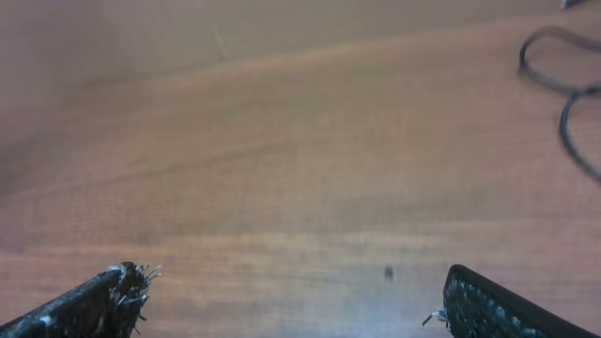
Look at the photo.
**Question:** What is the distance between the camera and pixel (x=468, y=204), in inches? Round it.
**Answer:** 9 in

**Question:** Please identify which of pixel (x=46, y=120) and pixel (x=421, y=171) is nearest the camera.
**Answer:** pixel (x=421, y=171)

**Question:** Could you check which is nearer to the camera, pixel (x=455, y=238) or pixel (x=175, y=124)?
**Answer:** pixel (x=455, y=238)

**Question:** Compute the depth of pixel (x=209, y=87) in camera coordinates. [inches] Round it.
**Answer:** 19 in

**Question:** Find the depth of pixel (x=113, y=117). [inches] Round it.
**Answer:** 18 in

